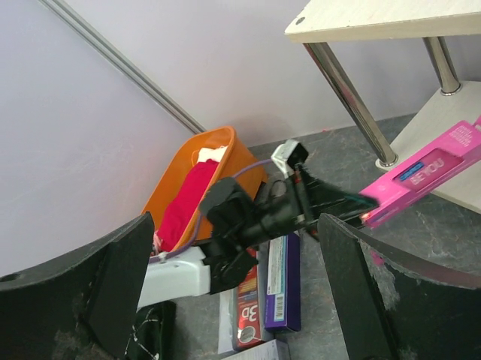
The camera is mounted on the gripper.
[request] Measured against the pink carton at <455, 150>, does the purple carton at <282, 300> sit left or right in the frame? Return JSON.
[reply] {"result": "left"}
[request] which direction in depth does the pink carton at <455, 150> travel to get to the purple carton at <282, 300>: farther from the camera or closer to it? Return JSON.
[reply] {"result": "farther"}
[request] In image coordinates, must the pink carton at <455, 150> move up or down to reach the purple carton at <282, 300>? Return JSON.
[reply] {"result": "down"}
